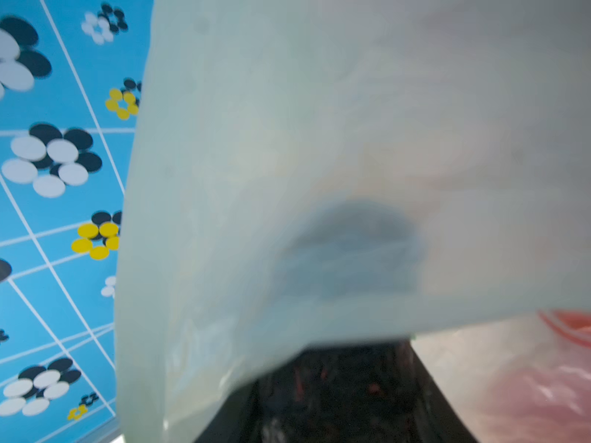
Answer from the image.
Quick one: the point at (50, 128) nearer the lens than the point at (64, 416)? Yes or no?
yes
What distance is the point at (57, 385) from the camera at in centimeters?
59.2cm
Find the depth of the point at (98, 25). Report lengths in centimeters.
43.6cm
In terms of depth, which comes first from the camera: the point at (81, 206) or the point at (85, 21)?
the point at (85, 21)
